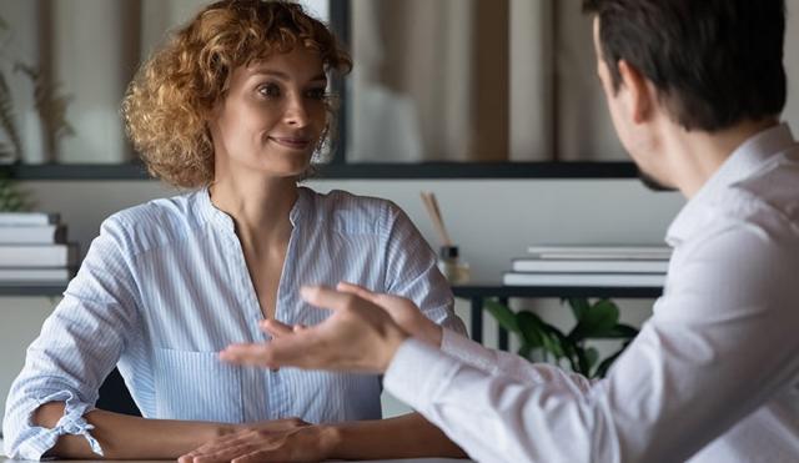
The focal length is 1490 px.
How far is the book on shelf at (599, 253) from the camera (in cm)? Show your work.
Endpoints: (526, 252), (671, 252)
Physical span ≈ 38.4 cm
Apparent span = 671 − 526 = 145 px
Distance = focal length × physical span ÷ apparent span = 1490 × 38.4 ÷ 145 = 394.6 cm
